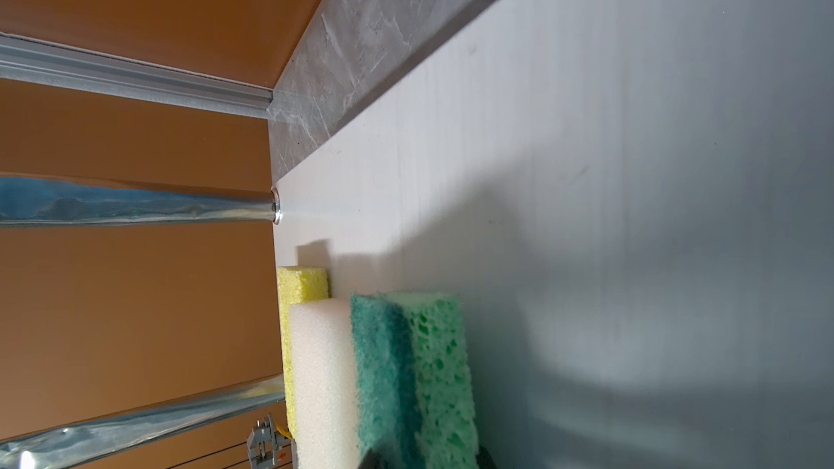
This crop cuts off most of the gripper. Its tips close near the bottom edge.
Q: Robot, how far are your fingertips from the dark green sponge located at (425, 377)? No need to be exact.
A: 3 cm
